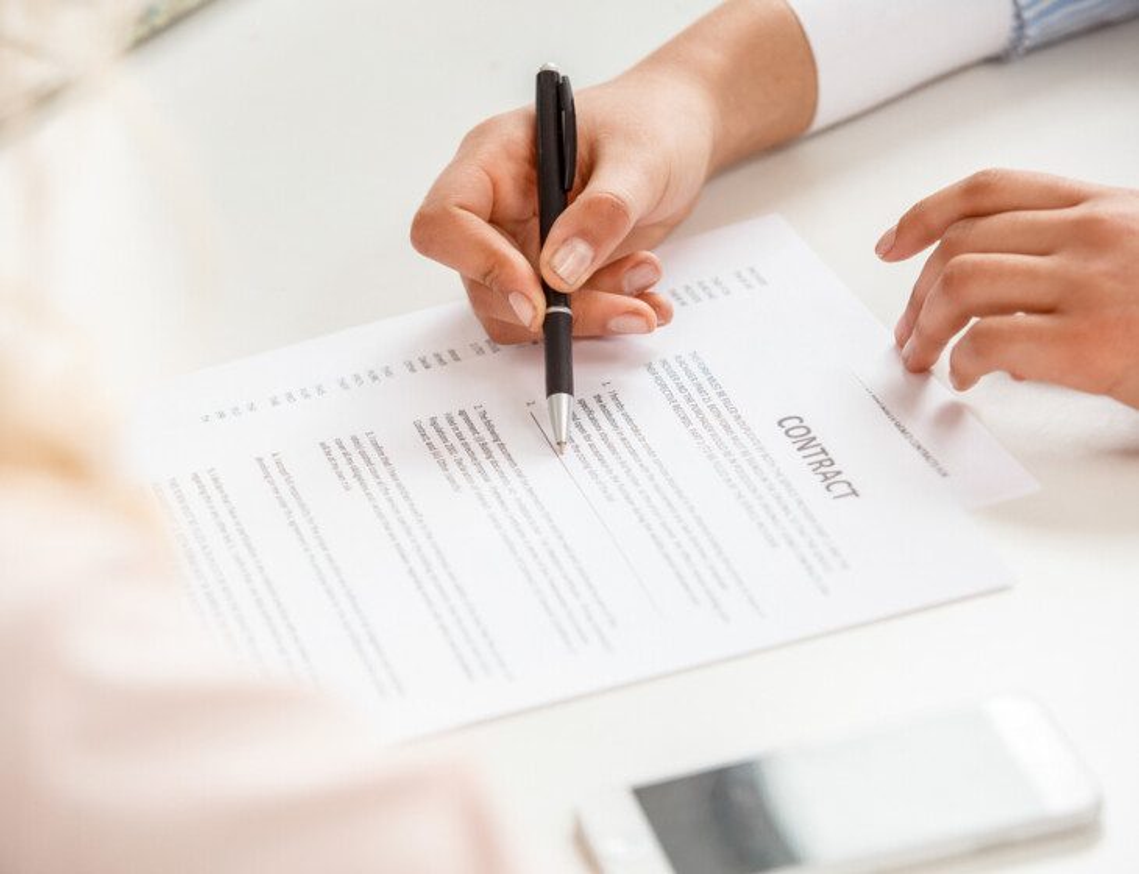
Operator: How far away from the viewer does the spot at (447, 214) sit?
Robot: approximately 85.4 cm
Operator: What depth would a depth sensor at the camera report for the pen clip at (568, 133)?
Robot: approximately 86.6 cm
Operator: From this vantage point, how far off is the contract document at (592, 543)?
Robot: approximately 75.8 cm
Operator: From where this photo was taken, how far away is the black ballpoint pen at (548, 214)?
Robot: approximately 85.4 cm
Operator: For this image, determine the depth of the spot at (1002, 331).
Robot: approximately 80.1 cm
